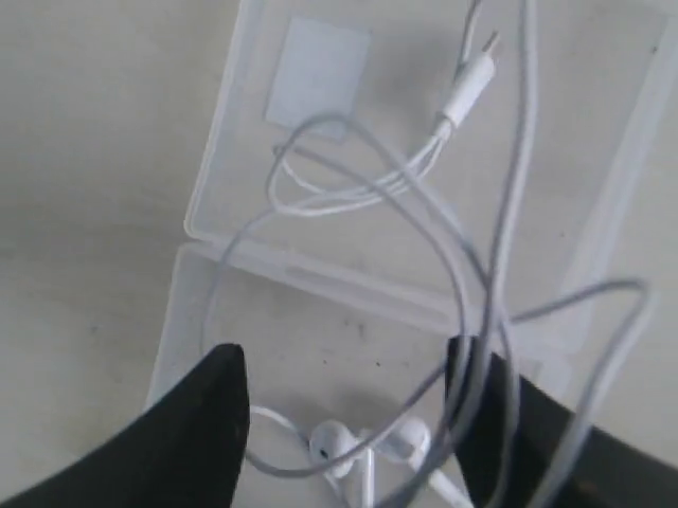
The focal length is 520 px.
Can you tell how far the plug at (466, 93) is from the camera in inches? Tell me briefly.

About 5.7 inches.

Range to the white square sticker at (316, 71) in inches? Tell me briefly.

About 6.0 inches from the camera.

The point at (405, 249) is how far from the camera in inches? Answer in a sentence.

The camera is 6.0 inches from the point at (405, 249).

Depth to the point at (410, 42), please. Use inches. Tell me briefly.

Close to 5.8 inches.

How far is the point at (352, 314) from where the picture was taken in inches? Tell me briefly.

Depth: 6.2 inches.

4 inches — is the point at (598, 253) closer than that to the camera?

no

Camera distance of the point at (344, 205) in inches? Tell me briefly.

Estimated at 6.1 inches.

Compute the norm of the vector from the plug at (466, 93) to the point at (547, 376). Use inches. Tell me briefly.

roughly 3.3 inches

